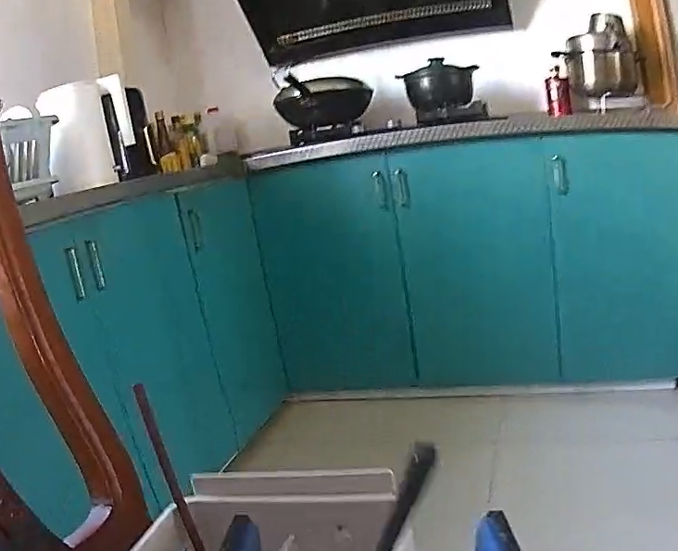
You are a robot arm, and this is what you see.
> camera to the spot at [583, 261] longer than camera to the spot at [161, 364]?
Yes
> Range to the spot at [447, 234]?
154 cm
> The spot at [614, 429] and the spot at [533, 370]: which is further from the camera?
The spot at [533, 370]
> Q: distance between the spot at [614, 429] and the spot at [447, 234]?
68 cm
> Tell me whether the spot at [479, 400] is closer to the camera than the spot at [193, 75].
Yes
